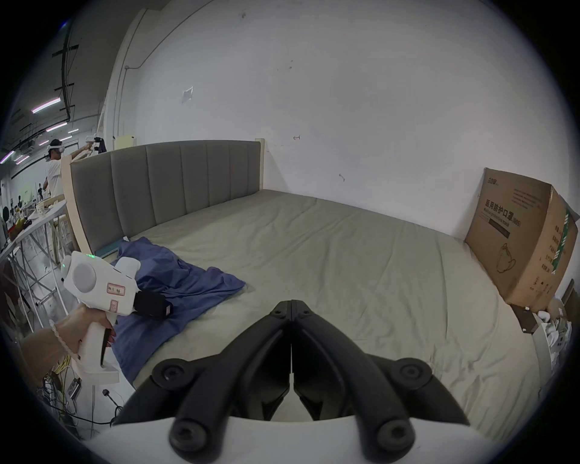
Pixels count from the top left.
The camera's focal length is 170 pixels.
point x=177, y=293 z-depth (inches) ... 12.4
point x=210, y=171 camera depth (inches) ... 31.7
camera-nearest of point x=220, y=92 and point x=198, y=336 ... point x=198, y=336
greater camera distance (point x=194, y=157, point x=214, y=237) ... point x=194, y=157
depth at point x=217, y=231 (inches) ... 23.6
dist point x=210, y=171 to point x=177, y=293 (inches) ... 27.1
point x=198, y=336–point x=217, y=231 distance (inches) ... 16.5
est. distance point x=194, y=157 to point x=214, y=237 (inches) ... 17.5
